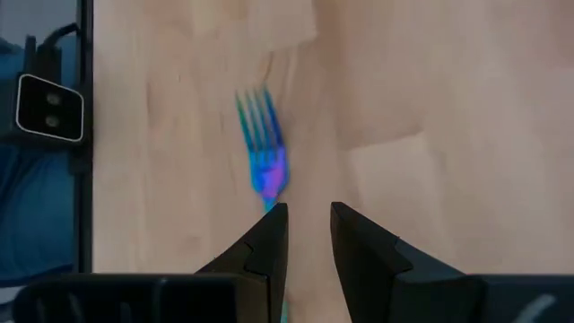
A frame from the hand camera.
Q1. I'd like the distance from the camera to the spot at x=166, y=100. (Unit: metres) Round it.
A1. 0.22

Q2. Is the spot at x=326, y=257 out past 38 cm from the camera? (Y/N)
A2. N

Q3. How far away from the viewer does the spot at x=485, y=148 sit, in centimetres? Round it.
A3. 15

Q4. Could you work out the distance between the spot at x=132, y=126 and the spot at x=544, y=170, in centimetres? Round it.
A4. 26

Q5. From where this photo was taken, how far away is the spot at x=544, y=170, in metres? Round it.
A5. 0.14

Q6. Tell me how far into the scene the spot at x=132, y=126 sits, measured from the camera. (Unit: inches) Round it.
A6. 9

